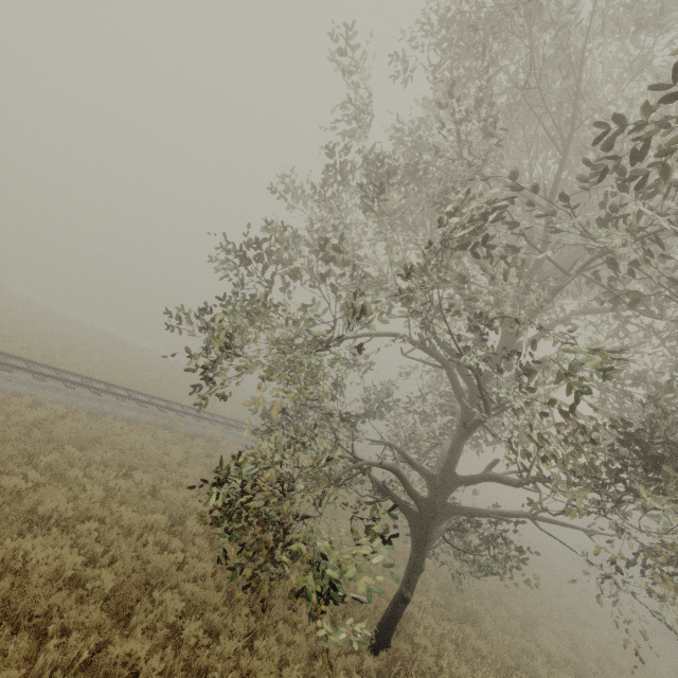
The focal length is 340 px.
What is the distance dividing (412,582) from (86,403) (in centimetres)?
1400

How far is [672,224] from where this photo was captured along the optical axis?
4090 mm

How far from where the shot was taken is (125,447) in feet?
40.5

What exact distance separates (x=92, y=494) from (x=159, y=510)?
1680 millimetres

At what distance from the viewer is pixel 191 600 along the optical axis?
6547 millimetres

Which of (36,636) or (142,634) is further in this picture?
(142,634)

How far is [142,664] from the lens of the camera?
503 centimetres

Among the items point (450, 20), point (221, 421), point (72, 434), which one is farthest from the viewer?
point (221, 421)

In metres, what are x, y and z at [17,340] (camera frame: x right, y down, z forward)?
(-17.50, 0.09, 18.45)

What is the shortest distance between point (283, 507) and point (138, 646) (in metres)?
2.76

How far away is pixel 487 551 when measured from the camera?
1112 cm

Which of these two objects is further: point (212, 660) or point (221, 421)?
point (221, 421)

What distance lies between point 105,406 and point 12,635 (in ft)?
36.9

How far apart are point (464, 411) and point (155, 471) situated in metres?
10.1

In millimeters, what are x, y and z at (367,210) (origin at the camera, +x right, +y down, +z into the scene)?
(579, -2655, 6992)

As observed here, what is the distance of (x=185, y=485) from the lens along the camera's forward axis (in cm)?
1159

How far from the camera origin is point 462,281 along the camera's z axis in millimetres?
6340

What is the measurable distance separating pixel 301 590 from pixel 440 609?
9.92 m

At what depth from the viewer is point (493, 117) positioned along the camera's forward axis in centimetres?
620

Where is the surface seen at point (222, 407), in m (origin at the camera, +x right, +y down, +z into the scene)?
(-9.99, 5.89, 29.20)

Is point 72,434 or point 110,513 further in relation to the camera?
point 72,434

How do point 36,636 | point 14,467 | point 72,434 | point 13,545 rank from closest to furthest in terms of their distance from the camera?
point 36,636
point 13,545
point 14,467
point 72,434

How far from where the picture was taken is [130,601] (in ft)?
20.3
